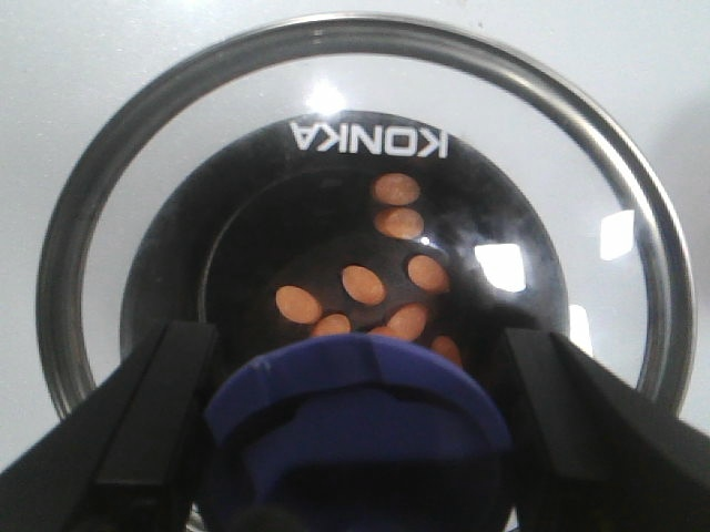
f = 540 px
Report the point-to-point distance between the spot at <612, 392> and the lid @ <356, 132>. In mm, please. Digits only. 186
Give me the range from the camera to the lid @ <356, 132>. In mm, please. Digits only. 250
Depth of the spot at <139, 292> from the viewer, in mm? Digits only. 250
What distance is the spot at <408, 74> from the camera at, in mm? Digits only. 284
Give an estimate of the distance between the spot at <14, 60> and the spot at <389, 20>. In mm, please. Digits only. 197
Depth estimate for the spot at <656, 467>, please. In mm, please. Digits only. 71
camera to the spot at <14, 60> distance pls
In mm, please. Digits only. 284
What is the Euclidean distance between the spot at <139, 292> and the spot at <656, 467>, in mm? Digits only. 226
